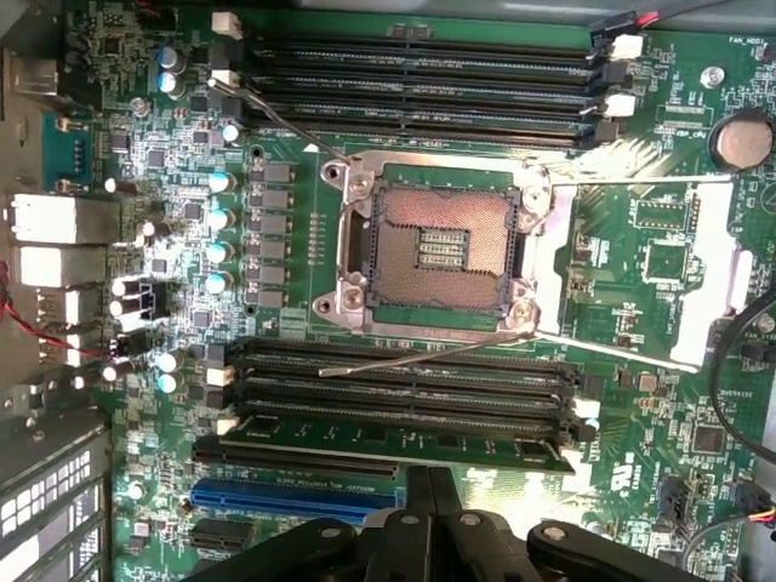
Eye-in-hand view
the CPU socket located at (458, 249) width estimate: 9 cm
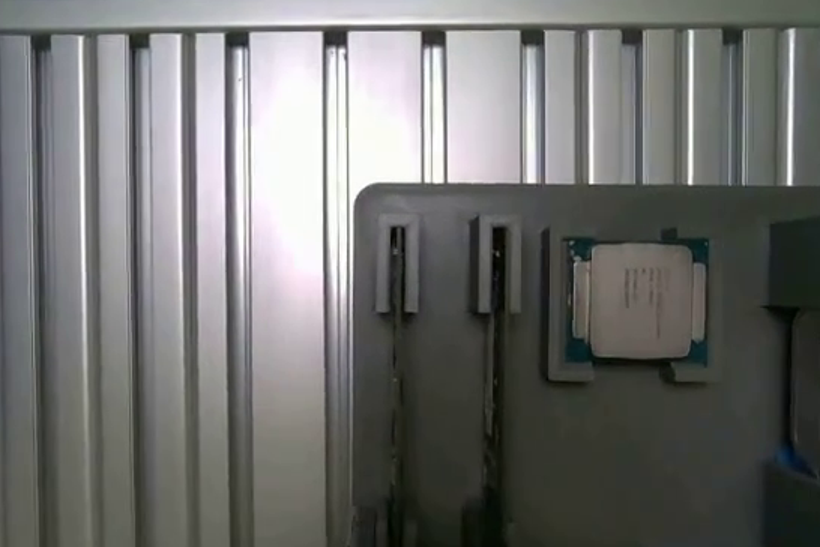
the square silver processor chip located at (643, 304) width estimate: 5 cm
